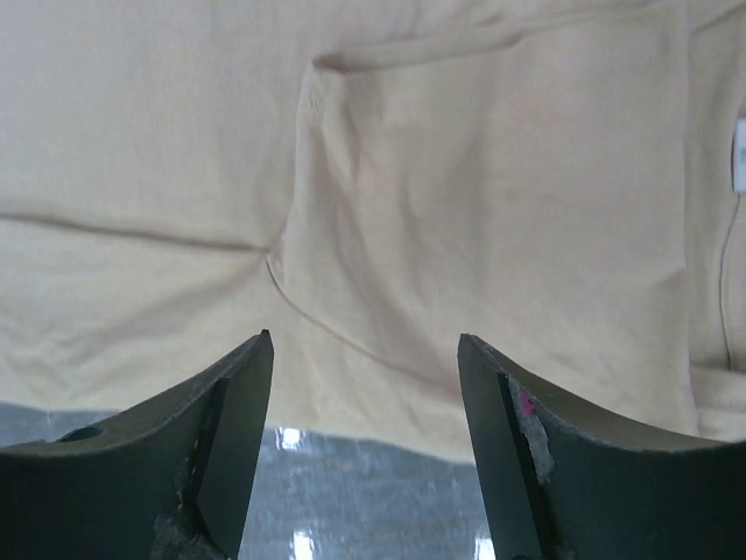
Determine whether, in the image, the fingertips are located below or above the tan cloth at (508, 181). Below
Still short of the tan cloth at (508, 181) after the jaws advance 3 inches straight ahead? Yes
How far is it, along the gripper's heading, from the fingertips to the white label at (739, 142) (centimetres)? Roughly 8.8 centimetres
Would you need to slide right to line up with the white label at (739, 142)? Yes
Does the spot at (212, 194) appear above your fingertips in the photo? Yes
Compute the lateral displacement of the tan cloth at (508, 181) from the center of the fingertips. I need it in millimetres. Right 66 millimetres
